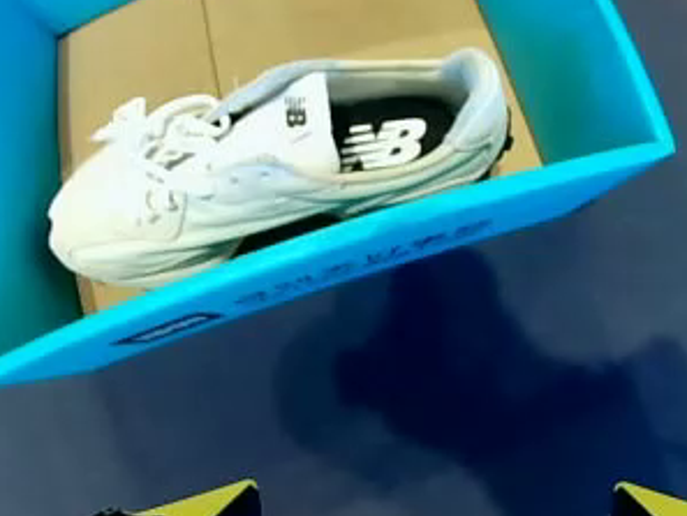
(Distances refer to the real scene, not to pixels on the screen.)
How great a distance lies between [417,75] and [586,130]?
10.3 cm

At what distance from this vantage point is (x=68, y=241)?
10.70 inches

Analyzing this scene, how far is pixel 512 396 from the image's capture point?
1.011ft

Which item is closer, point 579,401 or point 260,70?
point 579,401

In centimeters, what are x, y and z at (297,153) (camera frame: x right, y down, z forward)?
(-2.2, -4.8, 22.3)

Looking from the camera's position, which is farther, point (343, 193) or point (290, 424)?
point (290, 424)

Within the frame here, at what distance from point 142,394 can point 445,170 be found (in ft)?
0.84

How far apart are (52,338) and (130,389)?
0.494 feet

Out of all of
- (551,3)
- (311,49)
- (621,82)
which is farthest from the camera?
(311,49)

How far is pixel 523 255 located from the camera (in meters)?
0.32

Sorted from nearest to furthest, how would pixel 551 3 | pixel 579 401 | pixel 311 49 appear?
pixel 551 3 < pixel 579 401 < pixel 311 49

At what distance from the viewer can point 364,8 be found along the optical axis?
347 mm

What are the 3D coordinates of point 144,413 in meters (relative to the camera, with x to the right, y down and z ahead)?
(-0.148, 0.106, 0.321)

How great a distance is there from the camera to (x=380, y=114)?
0.938 ft

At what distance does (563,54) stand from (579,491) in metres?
0.30

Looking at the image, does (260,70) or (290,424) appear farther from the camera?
(260,70)

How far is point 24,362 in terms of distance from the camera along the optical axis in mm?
187

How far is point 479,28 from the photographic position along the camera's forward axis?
13.40 inches

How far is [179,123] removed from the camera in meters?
0.24

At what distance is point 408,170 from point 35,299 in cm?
25.1

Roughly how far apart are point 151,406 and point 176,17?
0.30 metres

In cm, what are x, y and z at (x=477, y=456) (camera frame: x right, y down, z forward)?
(8.9, 13.6, 30.4)

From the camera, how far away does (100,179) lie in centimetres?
26.0
